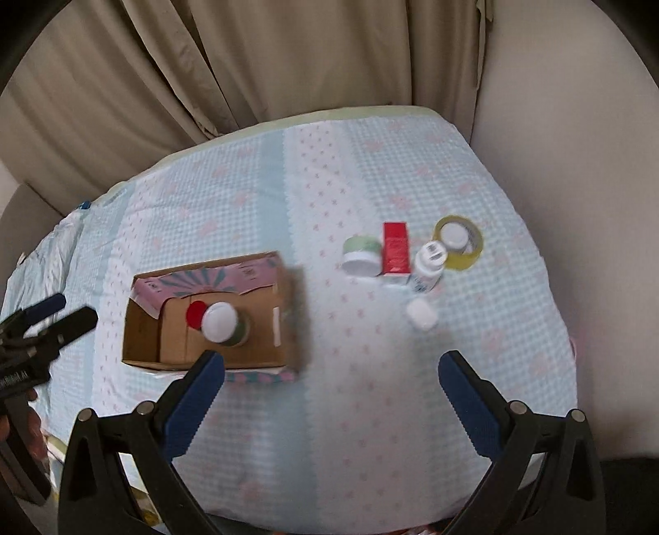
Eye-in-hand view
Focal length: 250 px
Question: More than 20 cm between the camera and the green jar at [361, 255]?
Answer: Yes

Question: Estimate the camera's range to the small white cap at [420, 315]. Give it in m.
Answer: 0.383 m

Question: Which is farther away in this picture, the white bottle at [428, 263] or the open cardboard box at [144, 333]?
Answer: The open cardboard box

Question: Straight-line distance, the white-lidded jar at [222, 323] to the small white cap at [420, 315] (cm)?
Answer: 31.3 cm

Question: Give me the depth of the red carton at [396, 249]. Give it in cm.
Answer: 40.7 cm

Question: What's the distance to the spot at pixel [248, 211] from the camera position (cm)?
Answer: 52.8 cm

